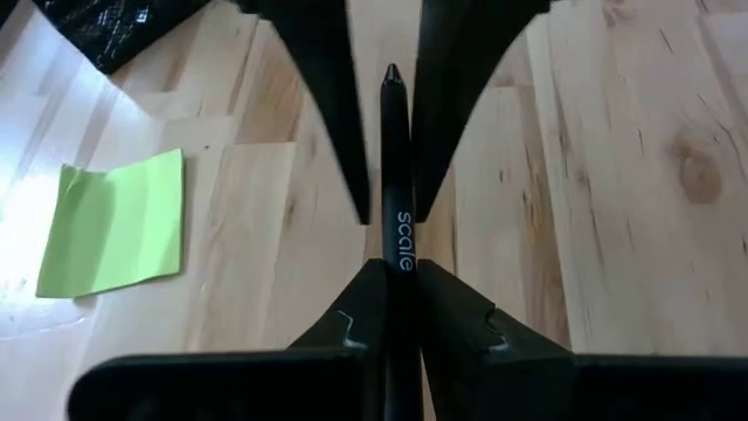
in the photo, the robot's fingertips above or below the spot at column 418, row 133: below
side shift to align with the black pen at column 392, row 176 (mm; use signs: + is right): -6
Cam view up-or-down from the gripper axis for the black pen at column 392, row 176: up
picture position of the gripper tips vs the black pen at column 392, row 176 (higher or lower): lower
